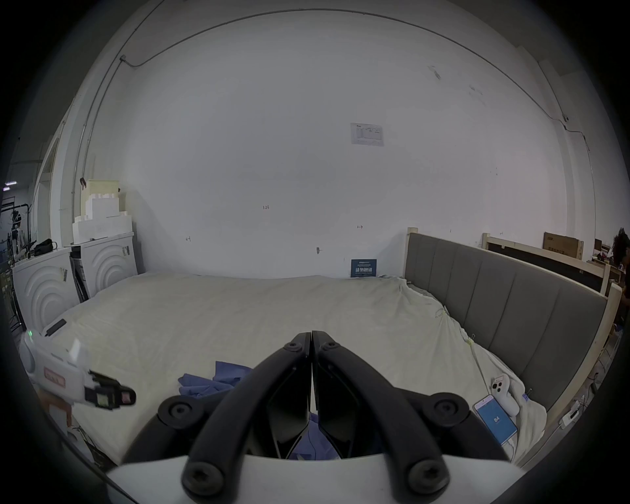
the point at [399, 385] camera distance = 36.3 centimeters
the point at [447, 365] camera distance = 38.1 centimeters
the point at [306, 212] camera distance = 117.4 centimeters
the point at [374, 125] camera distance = 104.7 centimeters
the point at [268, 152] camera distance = 109.2 centimeters
